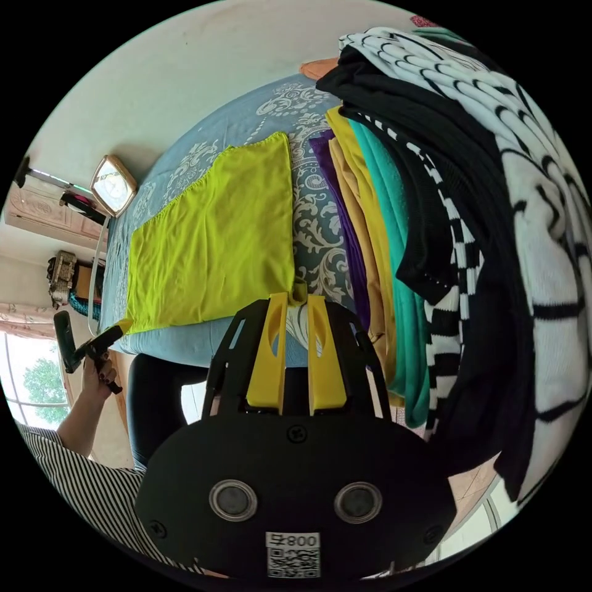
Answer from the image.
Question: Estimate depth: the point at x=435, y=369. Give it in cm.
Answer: ~6.6 cm.

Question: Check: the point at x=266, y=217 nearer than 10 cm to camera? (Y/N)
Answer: N.

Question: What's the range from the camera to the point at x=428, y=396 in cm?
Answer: ~7.2 cm.

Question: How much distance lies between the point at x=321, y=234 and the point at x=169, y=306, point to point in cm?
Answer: ~36.0 cm.

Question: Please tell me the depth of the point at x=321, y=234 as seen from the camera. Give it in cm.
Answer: ~24.5 cm.

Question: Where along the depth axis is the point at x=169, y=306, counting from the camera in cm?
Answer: ~33.4 cm.

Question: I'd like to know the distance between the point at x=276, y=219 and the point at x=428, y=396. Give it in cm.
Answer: ~27.8 cm.

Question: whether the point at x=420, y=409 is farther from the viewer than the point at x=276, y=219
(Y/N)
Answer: N.

